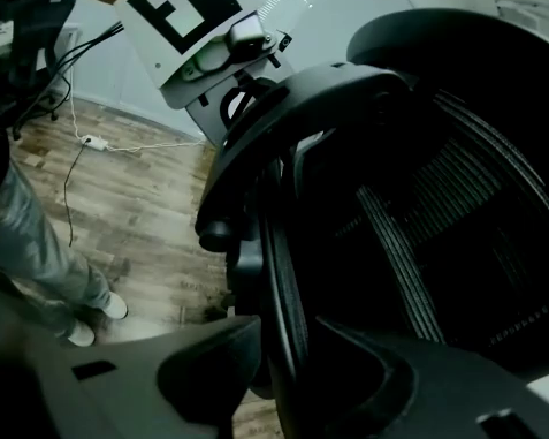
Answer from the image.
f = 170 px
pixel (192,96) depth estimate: 13.6 centimeters.
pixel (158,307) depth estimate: 74.4 centimeters.
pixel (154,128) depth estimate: 143.9 centimeters.
